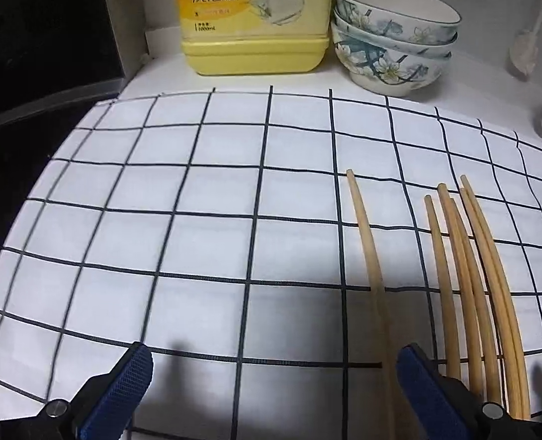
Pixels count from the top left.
Can you tell how far the white counter @ x=474, y=81 is from the camera? Answer in a sentence.
It's about 30.9 centimetres away.
Next: pixel x=511, y=399 or pixel x=132, y=203, which is closer to the camera? Tell me briefly.
Pixel x=511, y=399, by the look of it.
How far away from the viewer does pixel x=55, y=200 sit? Answer in a sentence.
Its depth is about 16.7 centimetres.
Distance from the white counter @ x=474, y=81 to pixel x=511, y=399? Tell me briefly.
Around 37.6 centimetres.
please estimate depth for pixel x=84, y=235
Tell me briefly.
Estimated at 15.8 centimetres.
